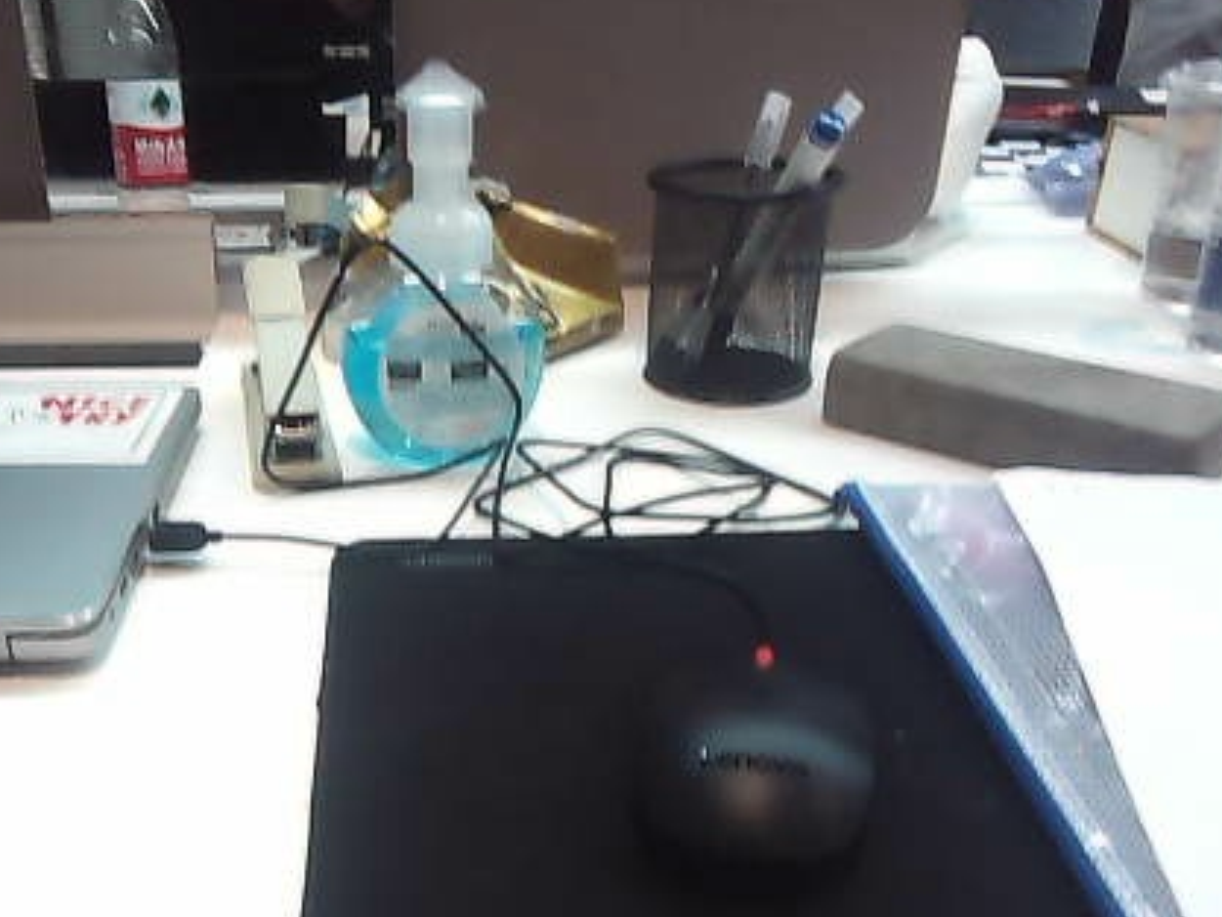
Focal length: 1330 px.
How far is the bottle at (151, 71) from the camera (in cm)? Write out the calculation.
Actual span ≈ 6.4 cm
Opposite edges: (105, 76), (178, 69)
Apparent span = √((178 - 105)² + (76 - 69)²) = 73 px
Distance = focal length × actual span / apparent span = 1330 × 6.4 / 73 = 116.6 cm
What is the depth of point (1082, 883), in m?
0.32
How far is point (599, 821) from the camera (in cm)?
35.6
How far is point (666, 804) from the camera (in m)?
0.33
